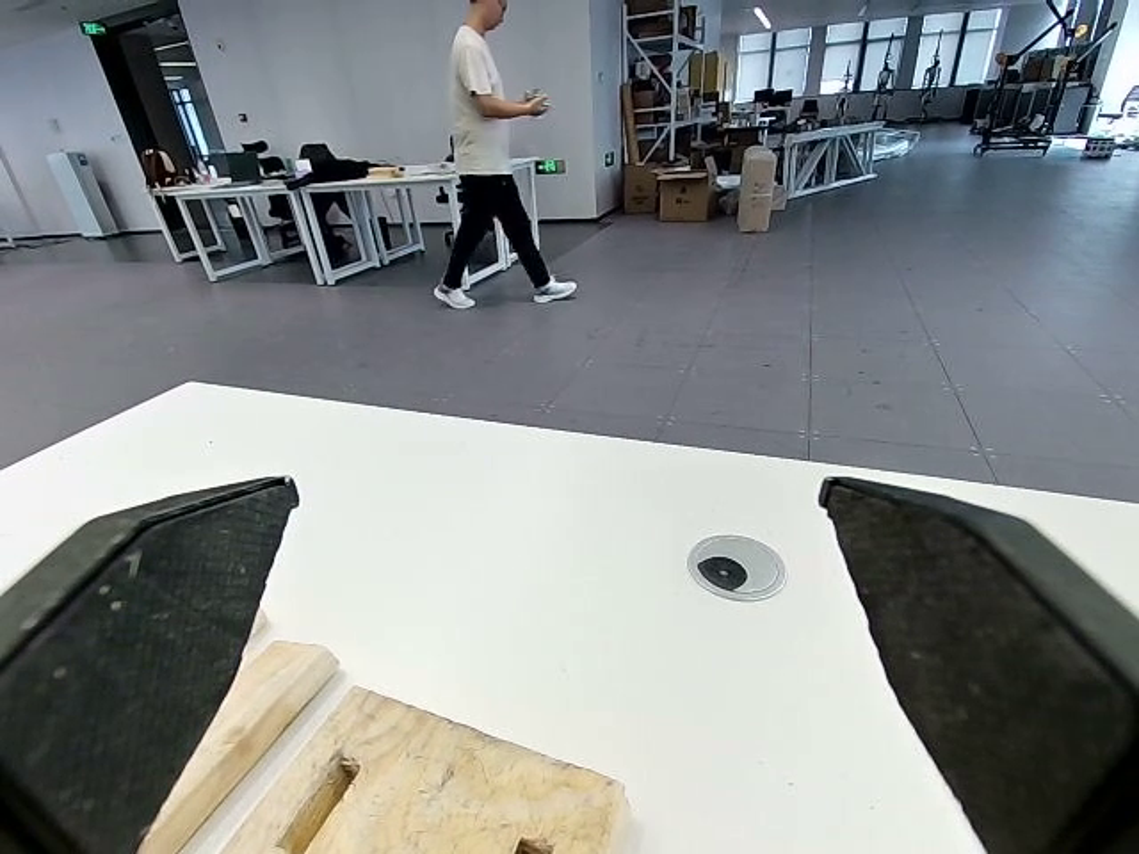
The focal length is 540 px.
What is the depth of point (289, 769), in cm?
23.6
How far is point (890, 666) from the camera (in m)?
0.077
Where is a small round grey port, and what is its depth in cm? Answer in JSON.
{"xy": [735, 568], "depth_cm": 33.9}
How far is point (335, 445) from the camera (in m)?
0.524
